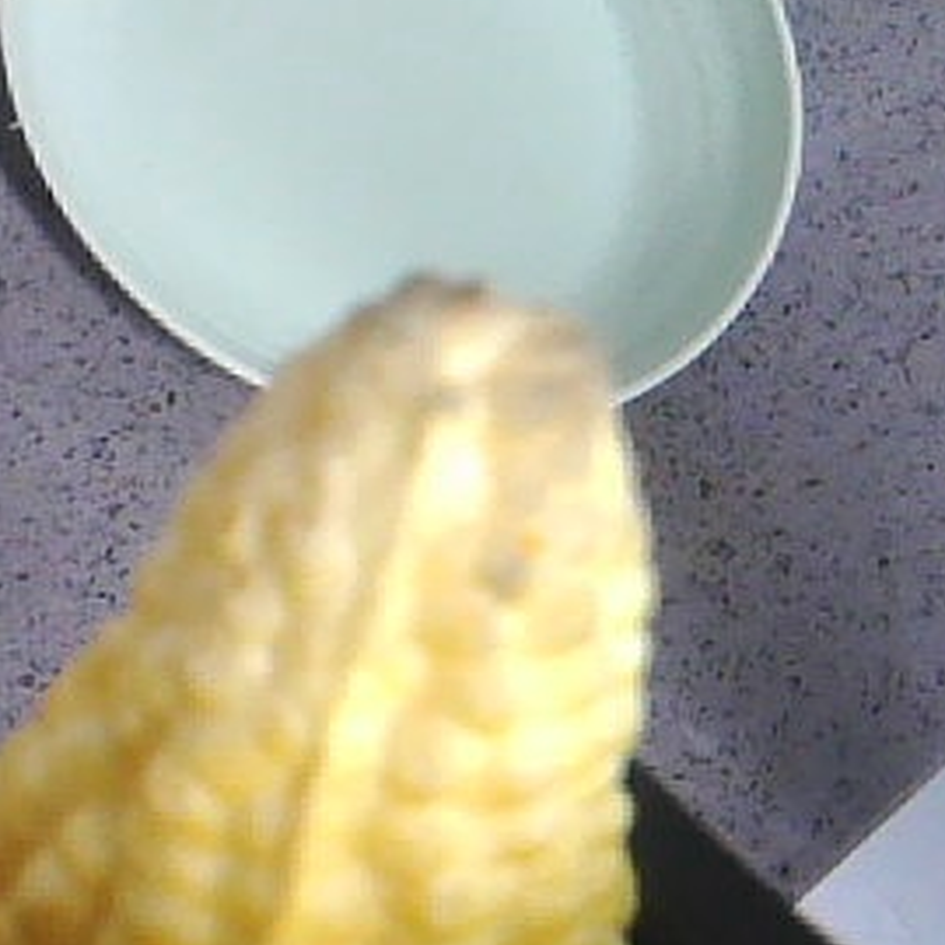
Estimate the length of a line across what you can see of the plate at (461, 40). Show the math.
Real size ≈ 19.7 cm
Edges: (0, 23), (794, 53)
Size in pixels = √((794 − 0)² + (53 − 23)²) = 795 px
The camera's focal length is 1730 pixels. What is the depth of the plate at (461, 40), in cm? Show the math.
Distance = focal length × real size ÷ size in pixels = 1730 × 19.7 ÷ 795 = 42.9 cm
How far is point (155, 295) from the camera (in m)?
0.37
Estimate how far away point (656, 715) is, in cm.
39.4
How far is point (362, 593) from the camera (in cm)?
8.3
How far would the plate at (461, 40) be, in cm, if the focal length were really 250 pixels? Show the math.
Distance = focal length × real size ÷ size in pixels = 250 × 19.7 ÷ 795 = 6.2 cm
